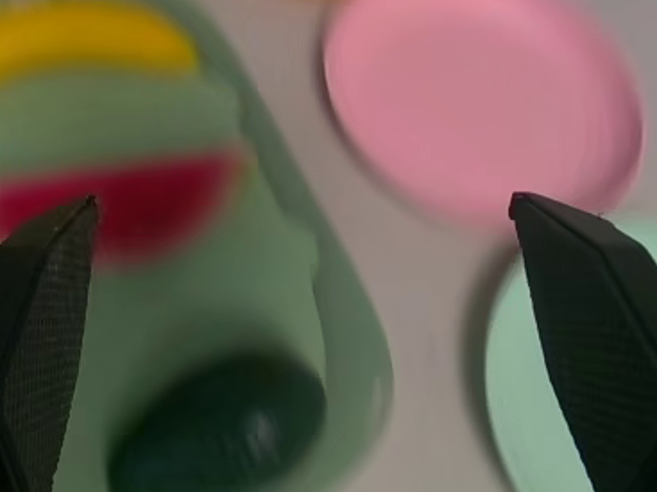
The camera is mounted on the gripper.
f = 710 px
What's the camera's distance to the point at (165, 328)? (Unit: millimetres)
Depth: 329 mm.
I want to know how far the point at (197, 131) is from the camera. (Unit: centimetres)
Its depth is about 36.8 cm.
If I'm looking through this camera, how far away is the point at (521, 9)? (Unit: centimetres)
The point at (521, 9) sits about 43.3 cm away.
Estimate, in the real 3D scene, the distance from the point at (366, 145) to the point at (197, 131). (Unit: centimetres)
The distance is about 9.1 cm.
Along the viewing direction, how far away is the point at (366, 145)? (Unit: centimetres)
That's 38.4 cm.
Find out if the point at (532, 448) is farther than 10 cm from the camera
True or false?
true
